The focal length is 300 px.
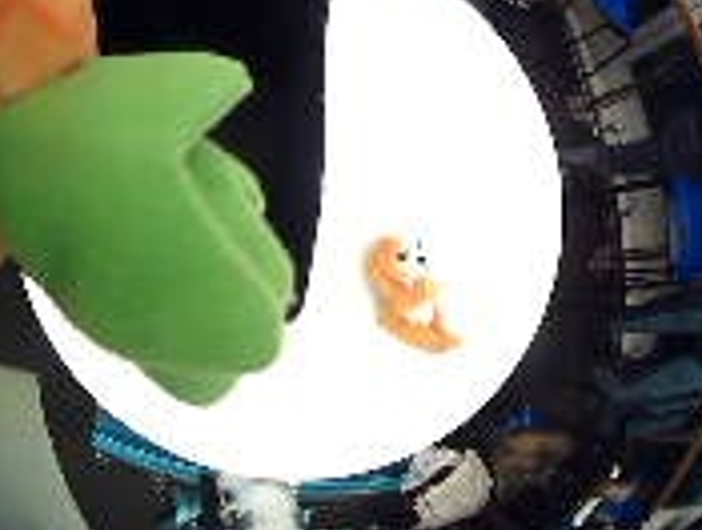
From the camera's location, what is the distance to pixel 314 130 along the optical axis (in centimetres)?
18.1

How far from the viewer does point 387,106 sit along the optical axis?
48.0 cm

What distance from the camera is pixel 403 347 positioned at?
0.535m

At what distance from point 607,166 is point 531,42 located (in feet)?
3.841

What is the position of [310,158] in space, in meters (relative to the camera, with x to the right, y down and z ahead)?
(-0.028, -0.070, 0.195)

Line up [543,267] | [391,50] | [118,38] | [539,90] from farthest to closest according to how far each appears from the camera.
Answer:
[539,90]
[543,267]
[391,50]
[118,38]

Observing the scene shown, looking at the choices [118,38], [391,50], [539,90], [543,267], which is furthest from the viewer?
[539,90]

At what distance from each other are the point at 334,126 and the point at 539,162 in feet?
1.621

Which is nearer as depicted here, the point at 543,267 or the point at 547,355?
the point at 543,267

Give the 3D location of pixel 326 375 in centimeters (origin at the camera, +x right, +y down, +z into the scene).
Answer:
(-3.6, 17.7, 50.1)

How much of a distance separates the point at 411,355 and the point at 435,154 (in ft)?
1.168

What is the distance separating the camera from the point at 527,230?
23.87 inches

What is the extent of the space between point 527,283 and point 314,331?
44.0cm

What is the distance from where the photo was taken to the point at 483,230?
56.7 cm

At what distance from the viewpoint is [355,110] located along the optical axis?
1.519 ft

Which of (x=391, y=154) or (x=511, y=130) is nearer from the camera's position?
(x=391, y=154)

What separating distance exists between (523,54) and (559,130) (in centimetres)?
59.4

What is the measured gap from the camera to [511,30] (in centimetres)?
149.1

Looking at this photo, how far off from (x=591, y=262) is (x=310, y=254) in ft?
7.723

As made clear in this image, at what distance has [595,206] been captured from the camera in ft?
6.024

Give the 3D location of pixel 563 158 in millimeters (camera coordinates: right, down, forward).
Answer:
(1210, -467, 1425)

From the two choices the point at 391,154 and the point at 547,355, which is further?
the point at 547,355

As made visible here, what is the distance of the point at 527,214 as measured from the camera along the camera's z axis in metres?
0.604
